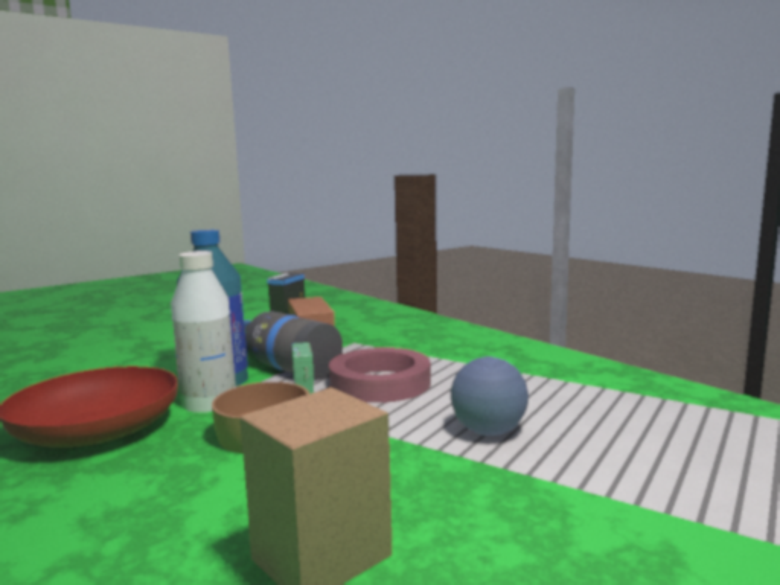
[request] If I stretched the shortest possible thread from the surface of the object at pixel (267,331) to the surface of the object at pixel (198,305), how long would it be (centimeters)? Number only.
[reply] 6
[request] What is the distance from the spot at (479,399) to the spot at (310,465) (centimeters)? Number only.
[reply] 21
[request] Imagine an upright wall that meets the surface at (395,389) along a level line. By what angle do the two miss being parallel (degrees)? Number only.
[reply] 0
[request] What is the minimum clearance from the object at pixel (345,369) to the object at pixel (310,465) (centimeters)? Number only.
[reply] 20
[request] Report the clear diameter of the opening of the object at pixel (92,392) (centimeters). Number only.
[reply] 14
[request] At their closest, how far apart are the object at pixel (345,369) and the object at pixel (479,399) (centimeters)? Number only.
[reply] 7
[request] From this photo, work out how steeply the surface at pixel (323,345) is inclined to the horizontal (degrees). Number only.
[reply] 90
